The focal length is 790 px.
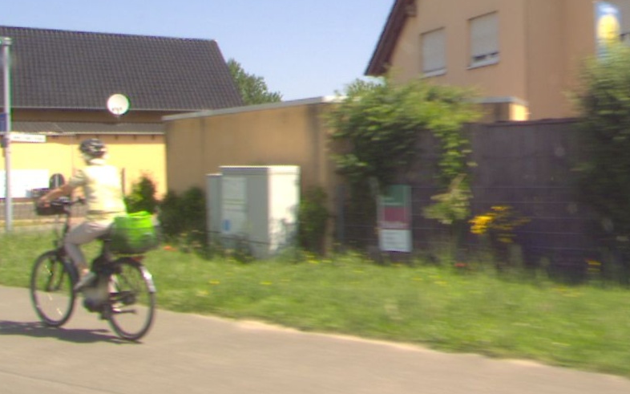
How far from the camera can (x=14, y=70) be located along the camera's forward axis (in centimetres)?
3939

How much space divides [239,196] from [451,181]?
4.02m

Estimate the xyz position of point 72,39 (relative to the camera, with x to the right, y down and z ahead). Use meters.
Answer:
(-11.71, -7.57, 42.77)

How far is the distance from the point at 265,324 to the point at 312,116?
19.4 ft

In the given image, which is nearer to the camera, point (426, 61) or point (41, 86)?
point (426, 61)

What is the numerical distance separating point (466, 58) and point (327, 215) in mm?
8693

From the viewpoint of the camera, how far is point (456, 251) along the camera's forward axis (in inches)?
456

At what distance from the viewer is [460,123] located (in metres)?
11.5

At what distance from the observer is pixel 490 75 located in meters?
19.0

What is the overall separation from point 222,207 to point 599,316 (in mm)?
8231

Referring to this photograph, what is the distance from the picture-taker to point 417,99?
40.1ft

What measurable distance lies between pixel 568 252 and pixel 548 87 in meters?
8.35

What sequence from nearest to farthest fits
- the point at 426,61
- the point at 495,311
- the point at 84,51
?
the point at 495,311, the point at 426,61, the point at 84,51

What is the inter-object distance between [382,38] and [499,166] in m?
13.2

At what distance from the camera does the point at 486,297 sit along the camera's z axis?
860 centimetres

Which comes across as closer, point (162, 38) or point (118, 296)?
point (118, 296)

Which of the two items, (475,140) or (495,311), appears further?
(475,140)

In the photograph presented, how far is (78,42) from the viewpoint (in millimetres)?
42605

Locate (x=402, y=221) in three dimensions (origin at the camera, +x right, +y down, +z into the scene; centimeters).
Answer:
(136, 37, 1220)

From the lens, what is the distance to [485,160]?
11.2m

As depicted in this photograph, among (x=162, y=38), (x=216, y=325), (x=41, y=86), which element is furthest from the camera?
(x=162, y=38)

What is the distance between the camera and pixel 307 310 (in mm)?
8126

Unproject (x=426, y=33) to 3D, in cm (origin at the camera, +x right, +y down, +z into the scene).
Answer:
(313, -444, 2197)
